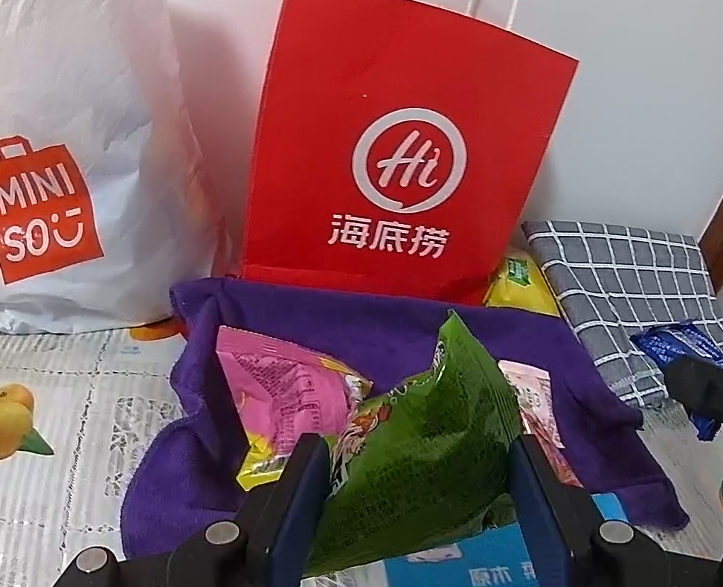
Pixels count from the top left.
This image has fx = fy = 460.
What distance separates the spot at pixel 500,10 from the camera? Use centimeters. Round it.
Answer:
36 centimeters
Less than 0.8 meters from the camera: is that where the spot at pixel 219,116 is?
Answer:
yes
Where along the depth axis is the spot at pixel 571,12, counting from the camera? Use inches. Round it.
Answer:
15 inches
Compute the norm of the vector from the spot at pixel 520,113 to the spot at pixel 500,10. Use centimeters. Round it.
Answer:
14 centimeters
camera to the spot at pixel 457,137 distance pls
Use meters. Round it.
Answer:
0.32 meters
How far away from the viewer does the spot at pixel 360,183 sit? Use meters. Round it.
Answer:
0.34 meters
